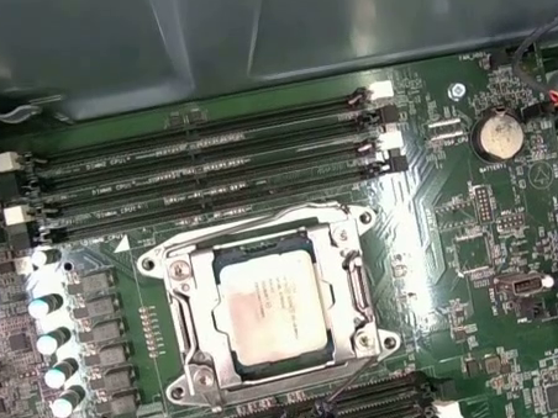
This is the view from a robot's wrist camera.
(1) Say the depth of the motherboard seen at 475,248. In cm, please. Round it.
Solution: ~22 cm
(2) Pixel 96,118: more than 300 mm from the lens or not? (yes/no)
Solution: no
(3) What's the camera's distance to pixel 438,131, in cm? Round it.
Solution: ~22 cm
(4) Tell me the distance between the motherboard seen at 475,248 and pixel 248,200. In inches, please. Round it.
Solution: ~4 in
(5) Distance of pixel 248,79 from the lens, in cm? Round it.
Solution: ~20 cm
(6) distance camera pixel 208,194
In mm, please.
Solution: ~208 mm
